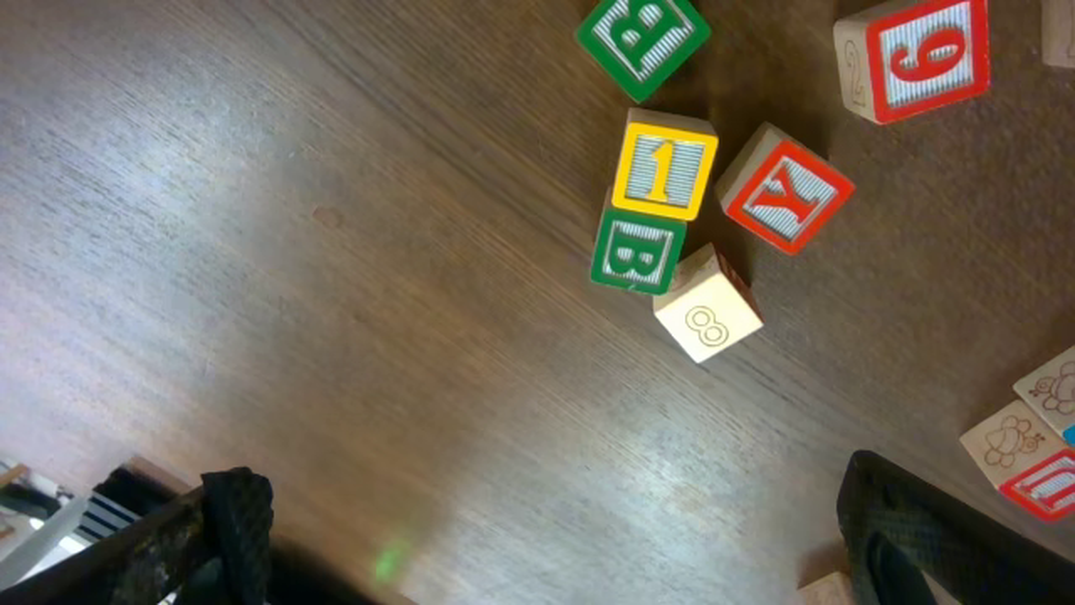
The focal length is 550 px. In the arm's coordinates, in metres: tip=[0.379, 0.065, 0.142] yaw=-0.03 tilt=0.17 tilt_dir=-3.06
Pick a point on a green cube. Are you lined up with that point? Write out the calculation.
Green cube: pixel (640, 237)
Where the gripper would land: (591, 246)
Error right in the picture ≈ 0.018 m
Error up in the picture ≈ 0.005 m
Picture right, in the arm's axes = (cos(yaw), sin(yaw)) = (cos(-0.03), sin(-0.03)) = (1.000, -0.030)
Picture up, in the arm's axes = (-sin(yaw), cos(yaw)) = (0.030, 1.000)
Move = error right × picture right + error up × picture up = 0.018 × (1.000, -0.030) + 0.005 × (0.030, 1.000) = (0.018, 0.004) m
Goal = tip + move = (0.379, 0.065) + (0.018, 0.004) = (0.397, 0.069) m
Distance to move = √(0.018² + 0.004²) = 0.018 m
Lined up (within 0.02 m)? 0.018 < 0.02, so yes
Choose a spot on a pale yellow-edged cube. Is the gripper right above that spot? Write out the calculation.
Pale yellow-edged cube: pixel (707, 308)
Where the gripper would land: (591, 246)
Error right in the picture ≈ 0.046 m
Error up in the picture ≈ -0.022 m
Picture right, in the arm's axes = (cos(yaw), sin(yaw)) = (cos(-0.03), sin(-0.03)) = (1.000, -0.030)
Picture up, in the arm's axes = (-sin(yaw), cos(yaw)) = (0.030, 1.000)
Move = error right × picture right + error up × picture up = 0.046 × (1.000, -0.030) + (-0.022) × (0.030, 1.000) = (0.045, -0.023) m
Goal = tip + move = (0.379, 0.065) + (0.045, -0.023) = (0.424, 0.042) m
Distance to move = √(0.045² + (-0.023)²) = 0.051 m
Lined up (within 0.02 m)? 0.051 ≥ 0.02, so no
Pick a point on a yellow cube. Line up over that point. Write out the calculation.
Yellow cube: pixel (669, 142)
Where the gripper would land: (591, 246)
Error right in the picture ≈ 0.024 m
Error up in the picture ≈ 0.039 m
Picture right, in the arm's axes = (cos(yaw), sin(yaw)) = (cos(-0.03), sin(-0.03)) = (1.000, -0.030)
Picture up, in the arm's axes = (-sin(yaw), cos(yaw)) = (0.030, 1.000)
Move = error right × picture right + error up × picture up = 0.024 × (1.000, -0.030) + 0.039 × (0.030, 1.000) = (0.025, 0.038) m
Goal = tip + move = (0.379, 0.065) + (0.025, 0.038) = (0.404, 0.103) m
Distance to move = √(0.025² + 0.038²) = 0.045 m
Lined up before moving (within 0.02 m)? 0.045 ≥ 0.02, so no
